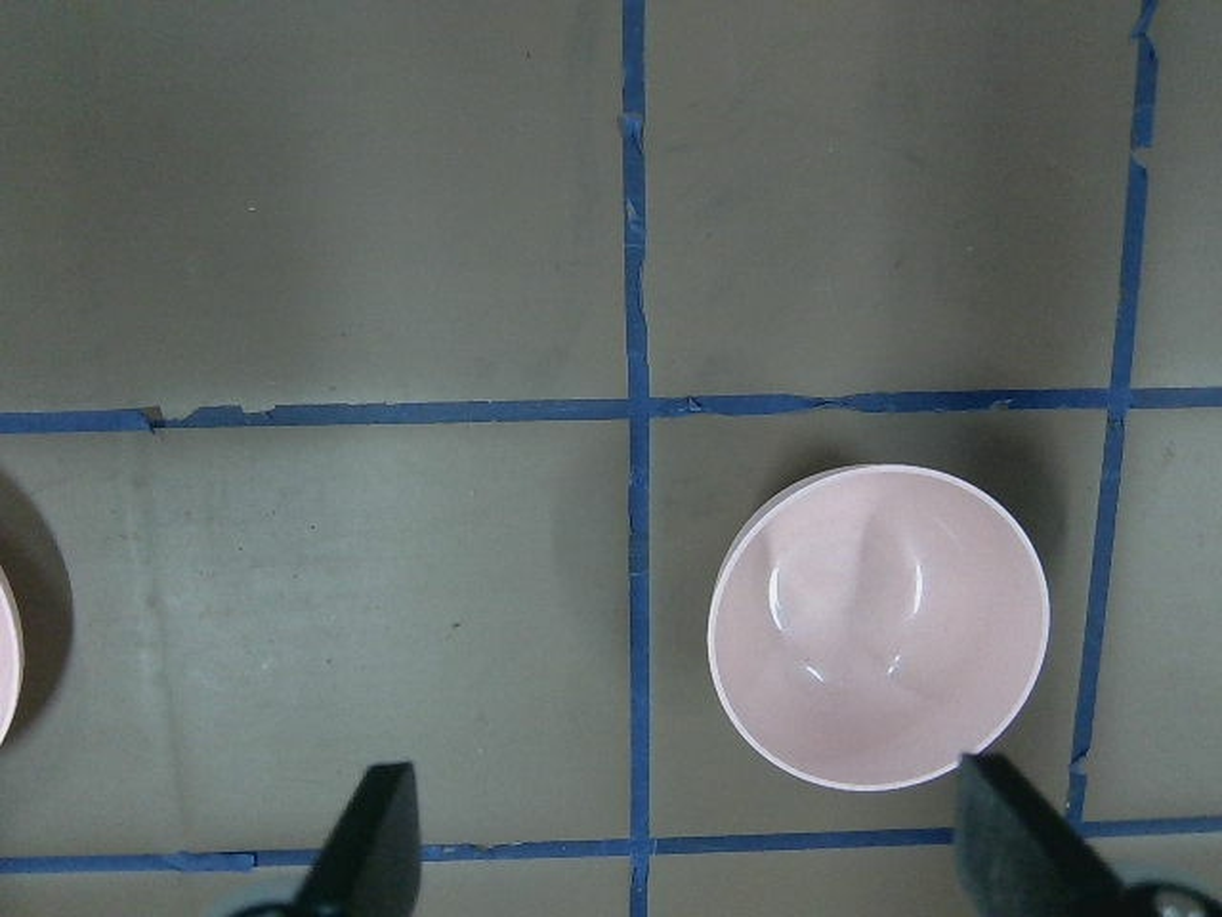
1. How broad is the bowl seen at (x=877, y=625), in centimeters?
14.7 centimeters
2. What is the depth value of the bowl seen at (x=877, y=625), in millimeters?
445 millimeters
